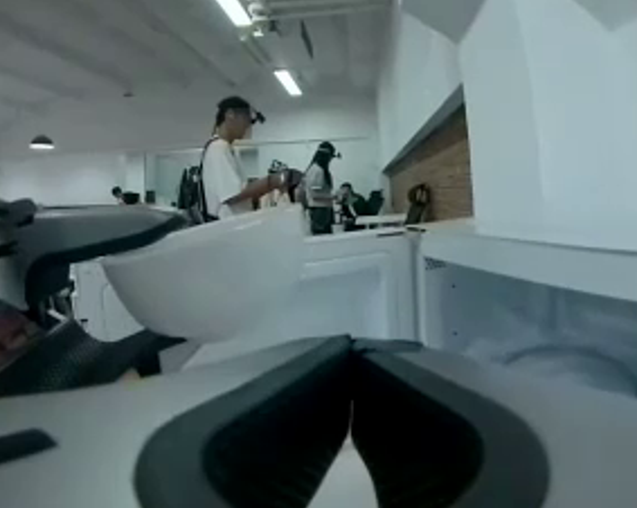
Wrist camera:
Tell me the distance from the viewpoint to the microwave seen at (x=595, y=331). I need it in cm.
41.2 centimeters
what depth is the bowl seen at (x=201, y=268) at
I need it in cm.
12.1 centimeters
Which lies at a shorter distance from the camera: pixel (x=626, y=176) or pixel (x=487, y=93)?
pixel (x=626, y=176)
pixel (x=489, y=113) further from lens than pixel (x=185, y=70)
no
In three-dimensional space, how far apart are the microwave seen at (x=595, y=331) and the bowl seen at (x=201, y=268) (cm)?
53.7 centimeters
